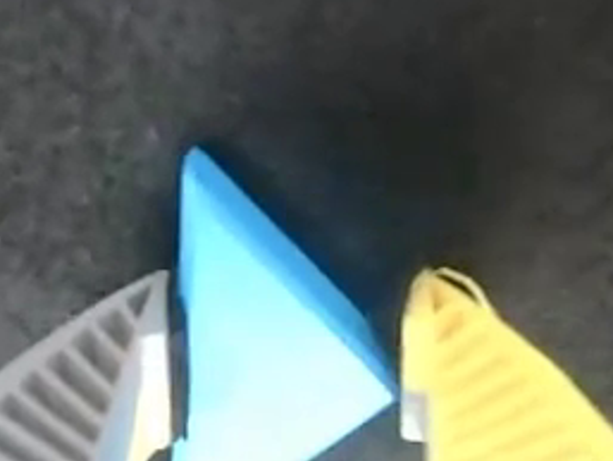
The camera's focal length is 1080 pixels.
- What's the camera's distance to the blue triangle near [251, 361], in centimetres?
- The camera is 10.6 centimetres from the blue triangle near [251, 361].
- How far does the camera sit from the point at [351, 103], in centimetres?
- Looks like 10.0 centimetres.
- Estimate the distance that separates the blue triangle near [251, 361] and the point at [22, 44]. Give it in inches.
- Estimated: 1.5 inches.
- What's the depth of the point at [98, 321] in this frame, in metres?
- About 0.102 metres.
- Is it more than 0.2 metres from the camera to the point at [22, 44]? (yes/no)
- No
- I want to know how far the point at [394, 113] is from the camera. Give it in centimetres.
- That's 10.1 centimetres.
